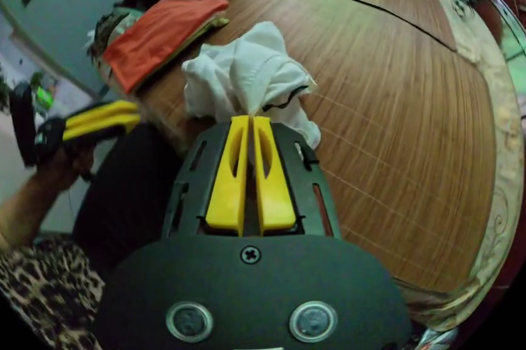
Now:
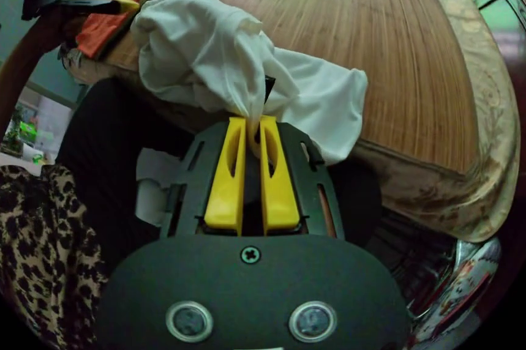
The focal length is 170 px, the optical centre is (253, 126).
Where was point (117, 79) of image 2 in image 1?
[154, 130]
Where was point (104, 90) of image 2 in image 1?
[139, 144]
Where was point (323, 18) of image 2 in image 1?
[402, 143]
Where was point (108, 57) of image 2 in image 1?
[146, 97]
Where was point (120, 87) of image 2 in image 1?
[158, 142]
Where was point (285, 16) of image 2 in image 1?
[369, 134]
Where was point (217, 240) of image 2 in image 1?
on the gripper
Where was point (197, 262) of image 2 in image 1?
on the gripper
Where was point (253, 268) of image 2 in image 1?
on the gripper
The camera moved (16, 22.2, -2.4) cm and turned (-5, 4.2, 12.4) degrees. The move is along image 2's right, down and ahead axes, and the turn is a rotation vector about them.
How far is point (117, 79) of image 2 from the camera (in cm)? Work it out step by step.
Same point in image 1: (154, 130)
Lens distortion: too large to triangulate
Estimated depth ≈ 51.5 cm
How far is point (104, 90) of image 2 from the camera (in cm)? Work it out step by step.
Same point in image 1: (139, 144)
Lens distortion: too large to triangulate
Estimated depth ≈ 46.1 cm
